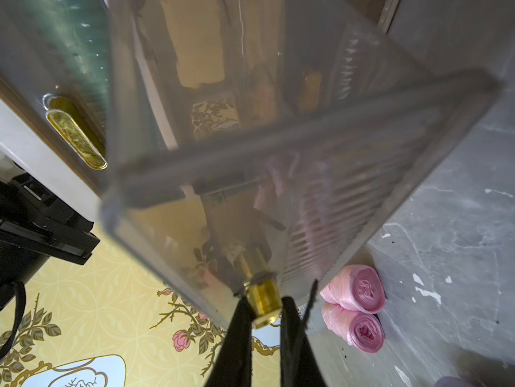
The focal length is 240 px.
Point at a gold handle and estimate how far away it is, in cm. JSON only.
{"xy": [64, 116], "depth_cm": 13.7}
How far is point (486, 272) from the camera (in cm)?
13.4
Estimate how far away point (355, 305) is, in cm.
23.3
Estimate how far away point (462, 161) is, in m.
0.134
